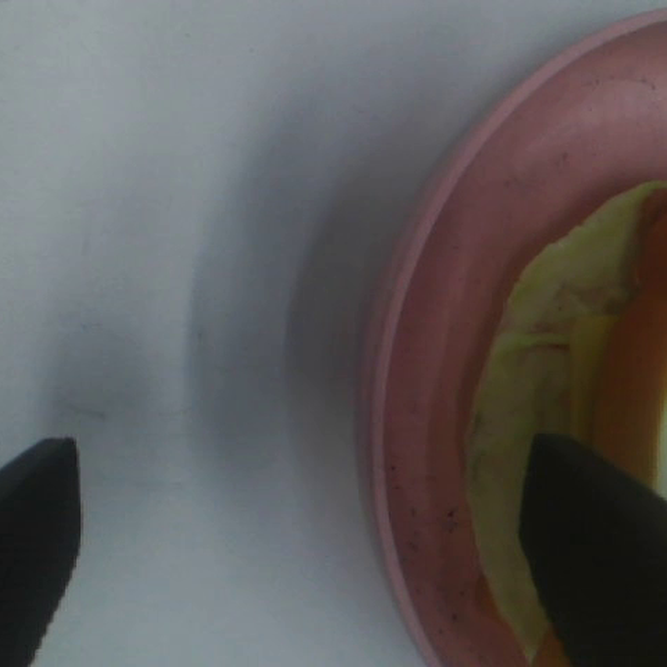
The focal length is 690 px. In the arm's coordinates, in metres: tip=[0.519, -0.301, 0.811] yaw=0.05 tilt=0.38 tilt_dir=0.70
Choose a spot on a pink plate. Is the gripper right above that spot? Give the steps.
Pink plate: at (644, 103)
Spot straight below the gripper: (227, 398)
Gap right in the picture ≈ 0.113 m
Gap up in the picture ≈ 0.077 m
Picture right, in the arm's axes = (cos(yaw), sin(yaw)) = (cos(0.05), sin(0.05)) = (0.999, 0.050)
Picture up, in the arm's axes = (-sin(yaw), cos(yaw)) = (-0.050, 0.999)
Move = gap right × picture right + gap up × picture up = 0.113 × (0.999, 0.050) + 0.077 × (-0.050, 0.999) = (0.109, 0.083) m
Target = tip + move = (0.519, -0.301) + (0.109, 0.083) = (0.628, -0.218) m
Distance to move = √(0.109² + 0.083²) = 0.137 m
Lined up (within 0.02 m)? 0.137 ≥ 0.02, so no
